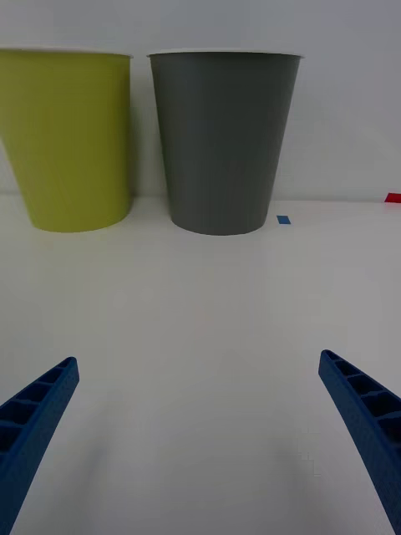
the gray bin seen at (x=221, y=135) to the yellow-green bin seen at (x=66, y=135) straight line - 196 mm
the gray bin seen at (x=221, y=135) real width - 164 mm
